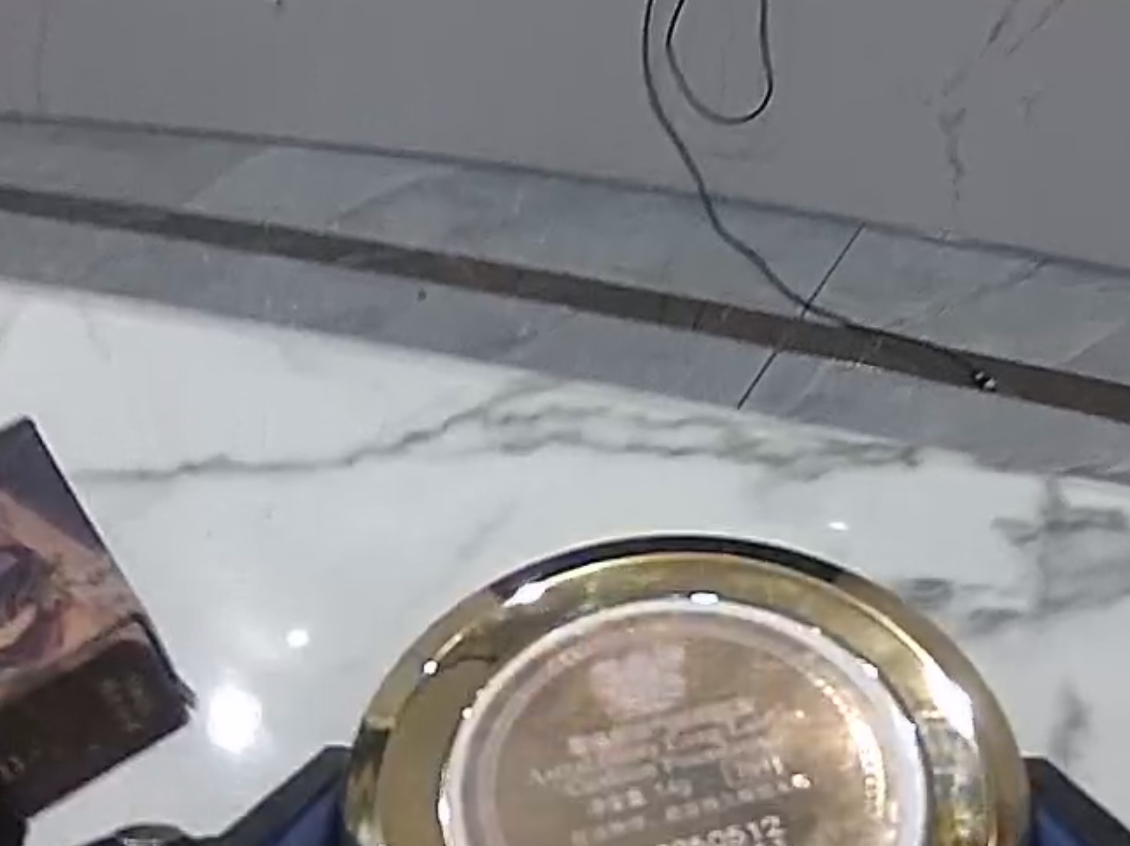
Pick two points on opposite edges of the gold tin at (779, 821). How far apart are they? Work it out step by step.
Physical span ≈ 6.1 cm
Opposite edges: (347, 821), (1027, 821)
Apparent span = 1027 − 347 = 680 px
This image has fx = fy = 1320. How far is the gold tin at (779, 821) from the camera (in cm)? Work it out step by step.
Distance from the camera = focal length × physical span / apparent span = 1320 × 6.1 / 680 = 11.8 cm
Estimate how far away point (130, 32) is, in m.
1.595
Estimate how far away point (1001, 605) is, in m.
0.339
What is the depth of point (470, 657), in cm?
12.6
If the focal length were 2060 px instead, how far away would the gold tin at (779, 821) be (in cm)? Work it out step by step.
Distance from the camera = focal length × physical span / apparent span = 2060 × 6.1 / 680 = 18.5 cm
